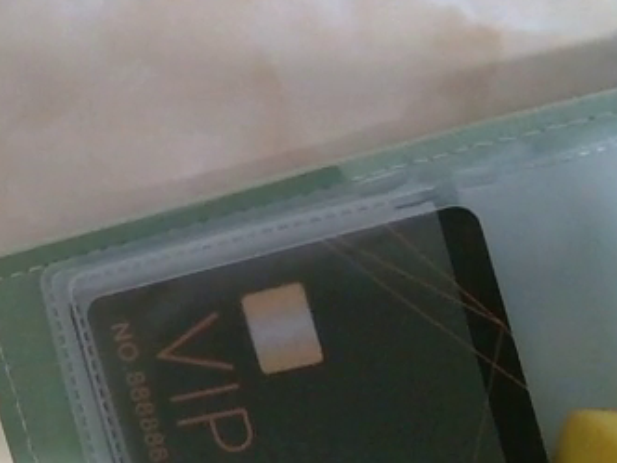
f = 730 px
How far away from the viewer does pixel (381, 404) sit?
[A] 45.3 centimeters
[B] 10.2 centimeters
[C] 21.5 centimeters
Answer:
[B] 10.2 centimeters
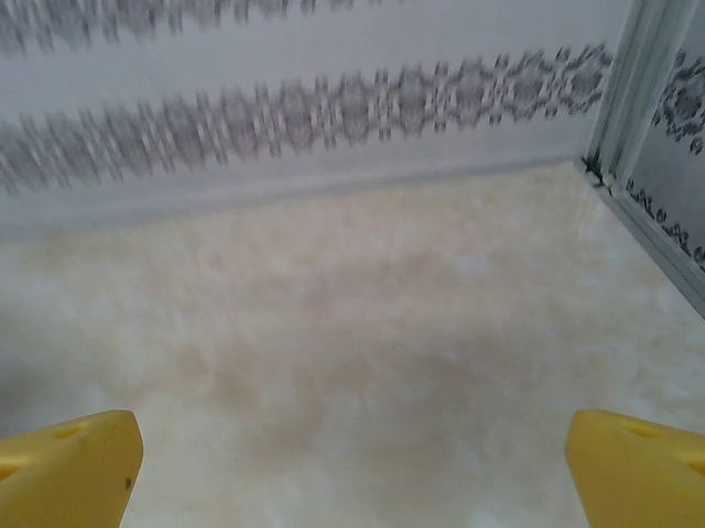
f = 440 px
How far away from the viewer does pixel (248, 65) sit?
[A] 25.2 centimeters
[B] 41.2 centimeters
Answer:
[B] 41.2 centimeters
